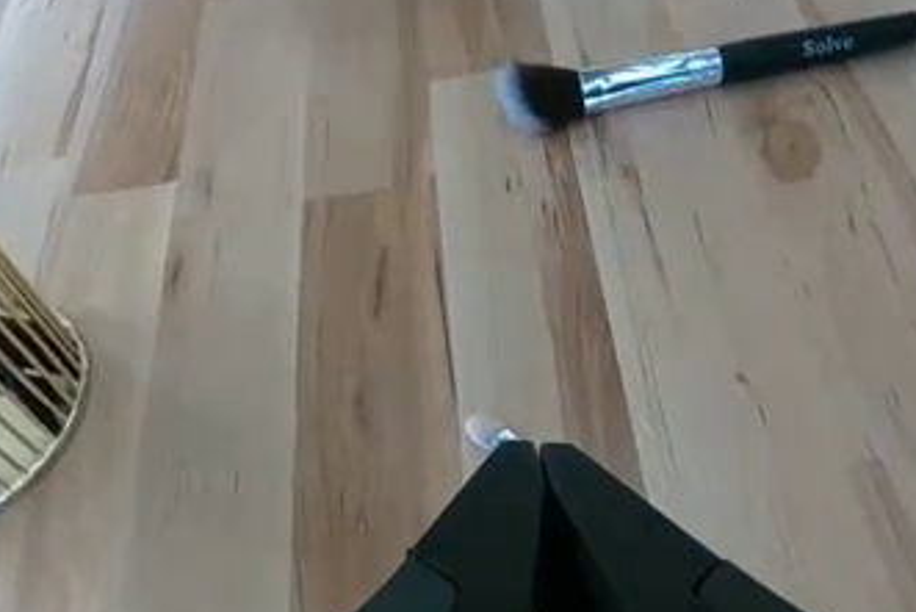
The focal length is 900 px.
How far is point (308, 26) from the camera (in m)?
0.342
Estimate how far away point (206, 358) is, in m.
0.256
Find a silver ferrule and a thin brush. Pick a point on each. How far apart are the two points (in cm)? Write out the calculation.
Silver ferrule: pixel (668, 76), depth ≈ 28.7 cm
Thin brush: pixel (552, 95), depth ≈ 28.5 cm
Difference in the image plane ≈ 3.8 cm
Depth difference = 28.7 - 28.5 = 0.2 cm
Distance = √(difference in the image plane² + depth difference²) = √(3.8² + 0.2²) = 3.8 cm
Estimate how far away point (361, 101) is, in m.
0.313
